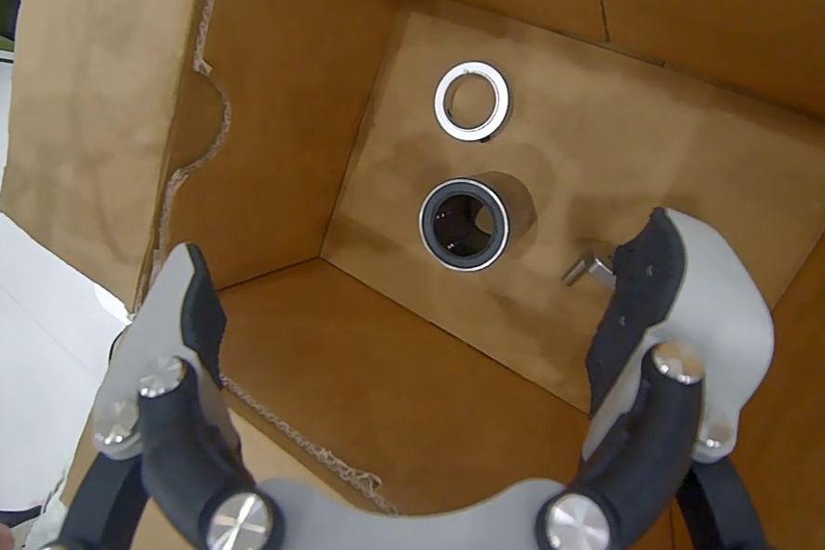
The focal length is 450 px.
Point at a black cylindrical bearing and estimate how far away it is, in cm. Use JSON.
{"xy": [464, 226], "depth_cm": 27.4}
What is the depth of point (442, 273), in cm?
32.5
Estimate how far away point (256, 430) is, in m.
0.206
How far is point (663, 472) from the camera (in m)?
0.061
